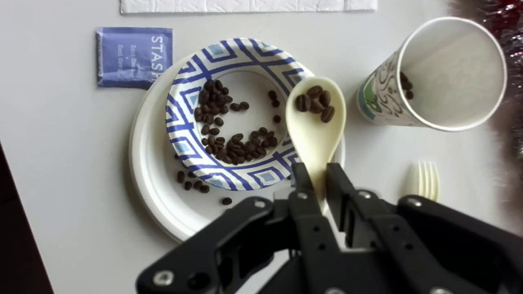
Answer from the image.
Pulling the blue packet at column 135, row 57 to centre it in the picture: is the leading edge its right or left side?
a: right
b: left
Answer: a: right
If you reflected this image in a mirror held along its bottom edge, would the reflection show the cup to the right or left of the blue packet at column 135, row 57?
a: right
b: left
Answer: a: right
